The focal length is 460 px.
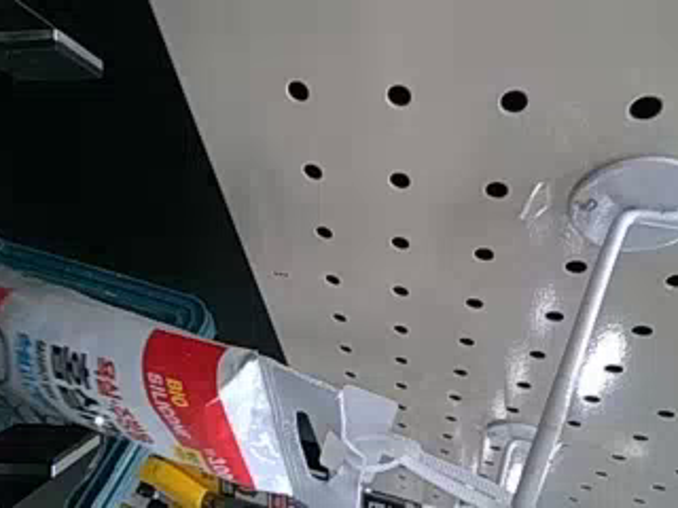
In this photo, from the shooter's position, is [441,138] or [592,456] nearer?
[441,138]

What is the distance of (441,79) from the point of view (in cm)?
11.8

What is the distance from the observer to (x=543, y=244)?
149 millimetres

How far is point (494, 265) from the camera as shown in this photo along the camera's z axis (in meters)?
0.163

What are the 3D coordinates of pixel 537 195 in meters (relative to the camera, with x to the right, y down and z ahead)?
(0.058, -0.017, 0.136)

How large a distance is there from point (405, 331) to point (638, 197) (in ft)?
0.375

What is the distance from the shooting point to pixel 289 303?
0.727ft

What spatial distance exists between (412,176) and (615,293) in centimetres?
8.1

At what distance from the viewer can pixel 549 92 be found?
0.112m

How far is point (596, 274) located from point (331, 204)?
8.5cm

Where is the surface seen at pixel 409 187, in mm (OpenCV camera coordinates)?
(23, -21, 147)

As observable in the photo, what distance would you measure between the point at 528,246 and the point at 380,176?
0.177 feet

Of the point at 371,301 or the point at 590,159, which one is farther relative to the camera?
the point at 371,301

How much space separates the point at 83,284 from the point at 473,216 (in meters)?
0.165

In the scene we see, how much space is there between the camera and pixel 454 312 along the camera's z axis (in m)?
0.190

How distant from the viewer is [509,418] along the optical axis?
0.811 ft

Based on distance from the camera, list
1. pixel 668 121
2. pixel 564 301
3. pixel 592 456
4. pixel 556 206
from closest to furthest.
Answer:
pixel 668 121 → pixel 556 206 → pixel 564 301 → pixel 592 456

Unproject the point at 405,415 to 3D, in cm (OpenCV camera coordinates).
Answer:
(4.1, 10.0, 28.3)

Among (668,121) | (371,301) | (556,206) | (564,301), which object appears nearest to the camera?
(668,121)

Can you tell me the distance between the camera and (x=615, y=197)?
0.413 feet

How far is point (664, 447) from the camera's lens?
0.737 ft

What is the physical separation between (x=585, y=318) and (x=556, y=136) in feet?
0.157

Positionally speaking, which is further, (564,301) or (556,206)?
(564,301)
